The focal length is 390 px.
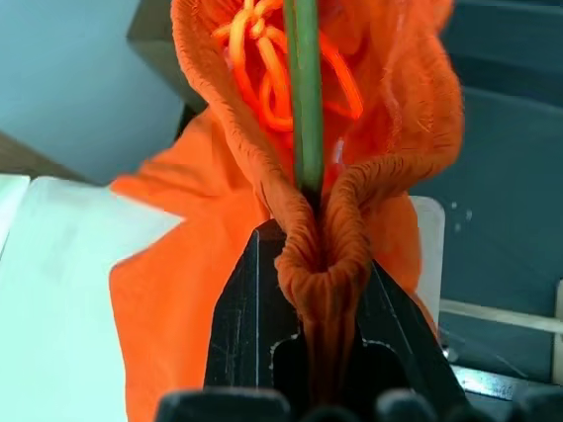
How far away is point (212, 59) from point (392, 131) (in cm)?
5.9

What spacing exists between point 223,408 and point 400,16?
0.368ft

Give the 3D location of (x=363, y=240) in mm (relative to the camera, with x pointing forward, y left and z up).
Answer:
(68, -14, -5)

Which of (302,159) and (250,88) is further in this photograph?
(250,88)

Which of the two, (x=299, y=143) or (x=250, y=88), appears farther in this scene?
(x=250, y=88)

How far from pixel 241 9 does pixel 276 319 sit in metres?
0.11

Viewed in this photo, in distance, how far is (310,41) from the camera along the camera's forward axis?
0.08 metres

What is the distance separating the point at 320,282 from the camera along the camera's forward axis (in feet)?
0.20

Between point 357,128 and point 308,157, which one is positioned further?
point 357,128

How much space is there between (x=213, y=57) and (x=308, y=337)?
0.307 ft

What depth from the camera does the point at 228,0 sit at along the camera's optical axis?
127mm

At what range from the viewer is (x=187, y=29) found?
0.12 m

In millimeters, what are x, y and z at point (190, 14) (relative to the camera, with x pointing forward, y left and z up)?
(125, 29, 64)

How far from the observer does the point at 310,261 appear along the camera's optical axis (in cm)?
6.8

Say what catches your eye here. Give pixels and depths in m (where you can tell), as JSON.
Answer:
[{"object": "wire hanger", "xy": [303, 84]}, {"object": "knotted orange drawstring", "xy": [256, 44], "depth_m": 0.120}]

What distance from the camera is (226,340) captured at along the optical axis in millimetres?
60

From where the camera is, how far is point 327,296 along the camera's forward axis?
0.201ft

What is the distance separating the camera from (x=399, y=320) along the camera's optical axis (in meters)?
0.06
